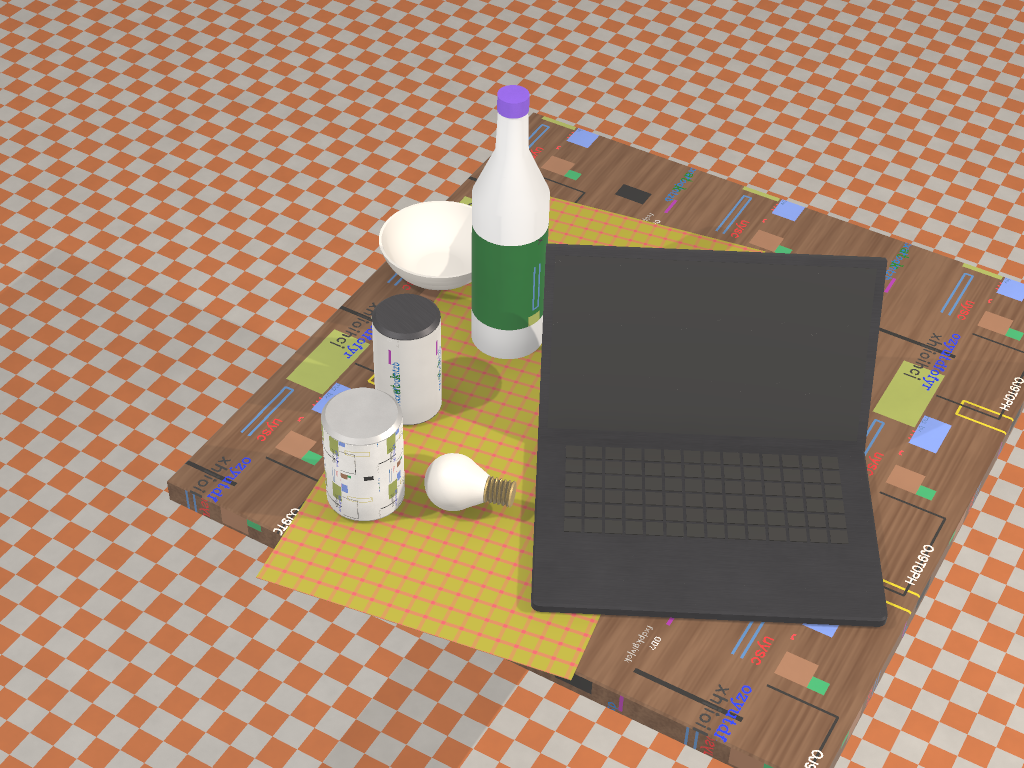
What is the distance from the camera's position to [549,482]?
169.6 cm

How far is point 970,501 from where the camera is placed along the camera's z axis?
1.71m

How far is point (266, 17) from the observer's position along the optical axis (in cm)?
343.2

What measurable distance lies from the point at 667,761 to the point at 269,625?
555 mm

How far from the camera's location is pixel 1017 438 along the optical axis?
264.5 cm

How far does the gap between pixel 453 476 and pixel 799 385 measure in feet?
1.14

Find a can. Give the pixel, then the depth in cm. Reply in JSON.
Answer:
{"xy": [363, 453], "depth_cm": 160.3}

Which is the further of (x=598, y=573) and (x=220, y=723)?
(x=220, y=723)

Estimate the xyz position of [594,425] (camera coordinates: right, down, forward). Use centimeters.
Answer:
(8.0, 4.0, 173.3)

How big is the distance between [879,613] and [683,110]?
5.877ft

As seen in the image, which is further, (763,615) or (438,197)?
(438,197)

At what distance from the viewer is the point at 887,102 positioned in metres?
3.27

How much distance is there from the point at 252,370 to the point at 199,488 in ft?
3.38

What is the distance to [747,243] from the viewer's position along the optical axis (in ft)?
6.50

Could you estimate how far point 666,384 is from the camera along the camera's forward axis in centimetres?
171.5

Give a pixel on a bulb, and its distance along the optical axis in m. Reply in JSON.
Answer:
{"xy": [464, 484], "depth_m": 1.648}

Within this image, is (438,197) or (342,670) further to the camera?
(438,197)

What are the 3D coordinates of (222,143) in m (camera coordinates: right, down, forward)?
(-0.509, -0.423, 3.135)

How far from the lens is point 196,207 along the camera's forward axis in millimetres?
3003
